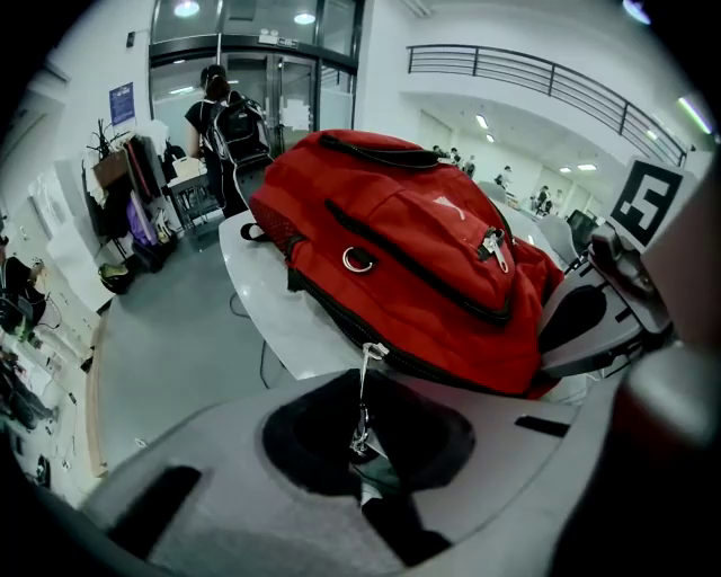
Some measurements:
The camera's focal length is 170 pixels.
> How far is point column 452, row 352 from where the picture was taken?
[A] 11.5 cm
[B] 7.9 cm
A
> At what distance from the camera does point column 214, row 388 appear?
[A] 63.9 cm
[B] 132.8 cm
A
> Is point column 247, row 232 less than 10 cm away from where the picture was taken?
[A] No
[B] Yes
A
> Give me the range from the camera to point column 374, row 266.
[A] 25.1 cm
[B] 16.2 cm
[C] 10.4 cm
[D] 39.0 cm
B
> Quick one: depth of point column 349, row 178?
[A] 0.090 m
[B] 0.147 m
B
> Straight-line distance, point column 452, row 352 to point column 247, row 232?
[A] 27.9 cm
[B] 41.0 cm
A
